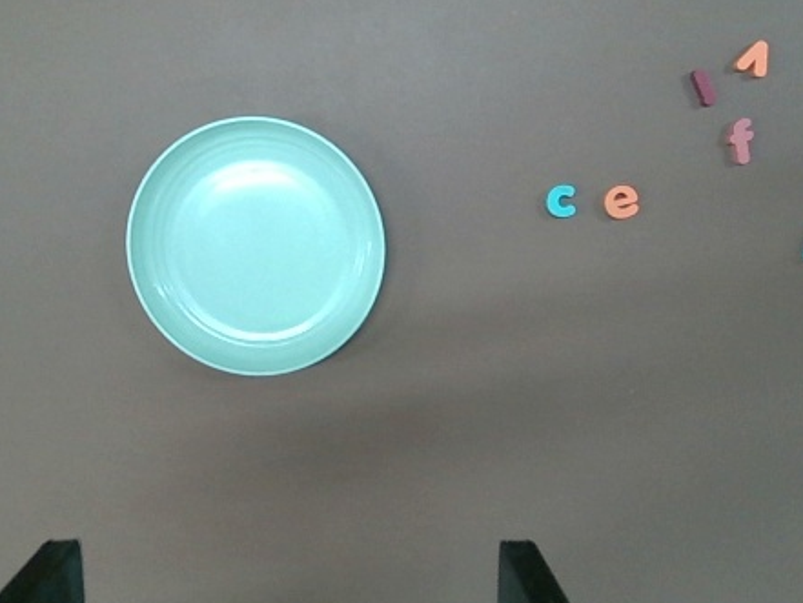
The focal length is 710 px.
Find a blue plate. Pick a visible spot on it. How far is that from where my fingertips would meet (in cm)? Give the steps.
Where the fingertips would meet: at (292, 555), depth ≈ 16.4 cm
Blue plate: at (255, 230), depth ≈ 55.1 cm
Ahead = object depth − fingertip depth = 55.1 − 16.4 = 38.7 cm
Right of the fingertips ≈ -5.3 cm
Down from the fingertips ≈ -10.7 cm
Total distance = √(ahead² + right² + down²) = √(38.7² + (-5.3)² + (-10.7)²) = 40.5 cm
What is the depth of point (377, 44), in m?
0.53
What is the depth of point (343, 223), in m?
0.54
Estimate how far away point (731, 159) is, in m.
0.53
